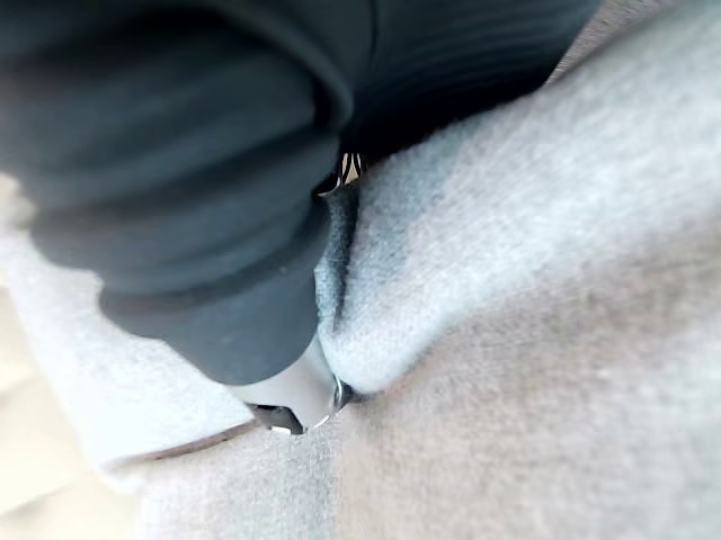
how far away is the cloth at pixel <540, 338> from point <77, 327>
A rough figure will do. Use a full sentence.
Taking depth into account, point <77, 327> and the cloth at pixel <540, 338> are 119 mm apart.
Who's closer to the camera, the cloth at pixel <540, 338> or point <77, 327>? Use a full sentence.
For the cloth at pixel <540, 338> versus point <77, 327>, closer to the camera is the cloth at pixel <540, 338>.
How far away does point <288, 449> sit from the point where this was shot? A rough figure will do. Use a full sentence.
In this image, the depth of point <288, 449> is roughly 101 mm.
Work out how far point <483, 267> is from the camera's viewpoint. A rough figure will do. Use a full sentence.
As far as I can tell, point <483, 267> is 73 mm from the camera.
